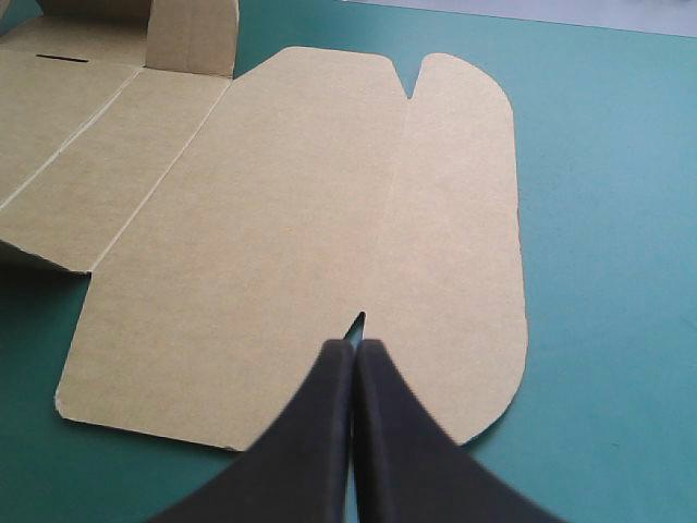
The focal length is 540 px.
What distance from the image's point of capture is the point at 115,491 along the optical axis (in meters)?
0.252

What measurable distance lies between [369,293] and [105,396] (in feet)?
0.527

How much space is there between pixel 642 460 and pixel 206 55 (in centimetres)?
48.5

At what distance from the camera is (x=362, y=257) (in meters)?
0.367

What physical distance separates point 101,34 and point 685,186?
589 millimetres

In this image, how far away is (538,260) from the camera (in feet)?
1.231

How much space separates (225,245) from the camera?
1.207 ft

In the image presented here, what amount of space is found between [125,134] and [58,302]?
0.179m

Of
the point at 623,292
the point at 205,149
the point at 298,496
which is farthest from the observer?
the point at 205,149

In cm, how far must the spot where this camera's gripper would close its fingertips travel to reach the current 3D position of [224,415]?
18.1

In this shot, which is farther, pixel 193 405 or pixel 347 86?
pixel 347 86

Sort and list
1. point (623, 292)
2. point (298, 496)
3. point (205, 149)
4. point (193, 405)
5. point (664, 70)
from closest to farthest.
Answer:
point (298, 496)
point (193, 405)
point (623, 292)
point (205, 149)
point (664, 70)

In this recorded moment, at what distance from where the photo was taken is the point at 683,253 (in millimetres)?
388

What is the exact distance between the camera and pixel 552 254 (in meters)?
0.380

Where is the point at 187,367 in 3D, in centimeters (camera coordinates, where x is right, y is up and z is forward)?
(-8.8, -7.3, 30.0)

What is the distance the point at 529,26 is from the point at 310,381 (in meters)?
0.680

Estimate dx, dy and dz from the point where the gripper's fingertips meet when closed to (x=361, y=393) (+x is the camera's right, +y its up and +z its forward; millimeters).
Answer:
(1, 4, -27)

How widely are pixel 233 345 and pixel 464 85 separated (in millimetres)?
374

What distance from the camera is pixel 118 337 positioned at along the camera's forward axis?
1.022ft

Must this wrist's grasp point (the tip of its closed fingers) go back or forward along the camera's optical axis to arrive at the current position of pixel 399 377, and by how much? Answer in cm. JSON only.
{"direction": "back", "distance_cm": 2.5}

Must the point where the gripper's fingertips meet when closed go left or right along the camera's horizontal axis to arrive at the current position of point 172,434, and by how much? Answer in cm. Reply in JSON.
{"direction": "left", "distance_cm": 8.9}

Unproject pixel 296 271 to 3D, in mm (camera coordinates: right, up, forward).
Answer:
(-33, -23, 354)

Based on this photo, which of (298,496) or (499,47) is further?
(499,47)

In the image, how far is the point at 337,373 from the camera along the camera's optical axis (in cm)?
10.0

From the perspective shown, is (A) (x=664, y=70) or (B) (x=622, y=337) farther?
(A) (x=664, y=70)

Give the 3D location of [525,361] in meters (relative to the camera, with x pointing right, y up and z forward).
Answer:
(0.104, -0.073, 0.315)

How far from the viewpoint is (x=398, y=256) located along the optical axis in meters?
0.370
